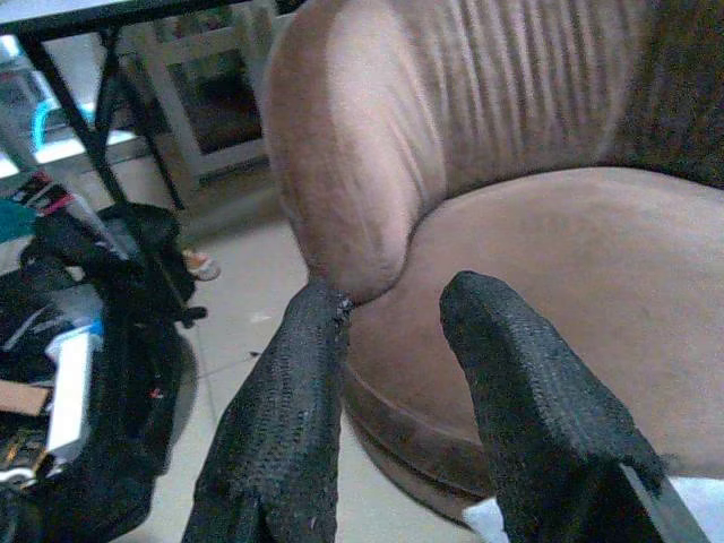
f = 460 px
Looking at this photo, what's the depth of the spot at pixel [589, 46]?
Around 28.0in.
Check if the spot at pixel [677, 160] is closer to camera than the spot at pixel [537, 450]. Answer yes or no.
no
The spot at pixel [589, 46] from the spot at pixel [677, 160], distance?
~9.4in
